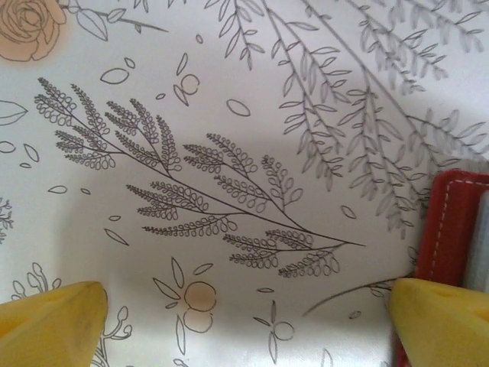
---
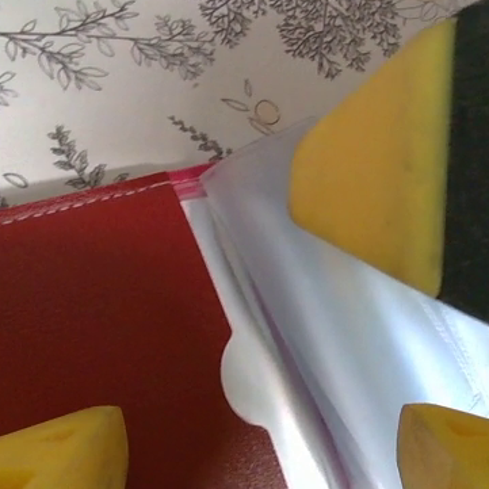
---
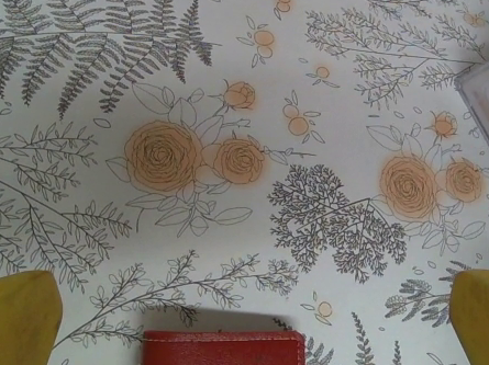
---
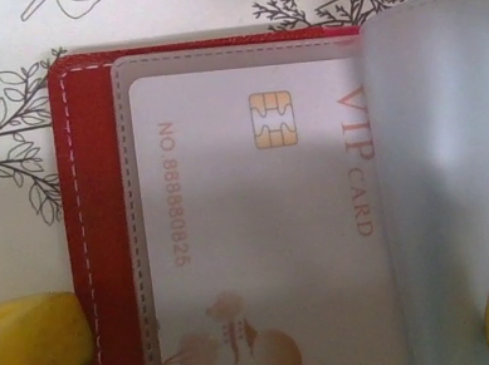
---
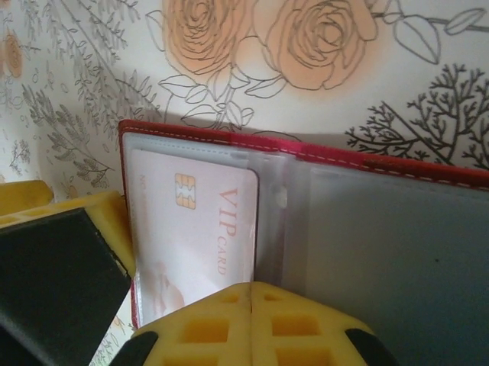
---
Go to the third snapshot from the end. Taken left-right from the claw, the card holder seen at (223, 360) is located 0.020 meters to the left.
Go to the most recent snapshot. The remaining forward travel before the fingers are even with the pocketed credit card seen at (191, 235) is 0.021 meters.
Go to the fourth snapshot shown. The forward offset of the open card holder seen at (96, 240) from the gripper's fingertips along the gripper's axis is 0.006 meters.
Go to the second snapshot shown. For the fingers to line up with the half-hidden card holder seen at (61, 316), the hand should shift 0.042 meters to the left.
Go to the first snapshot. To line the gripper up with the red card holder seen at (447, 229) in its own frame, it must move 0.019 meters up.
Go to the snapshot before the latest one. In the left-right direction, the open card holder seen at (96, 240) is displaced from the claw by 0.035 meters to the left.
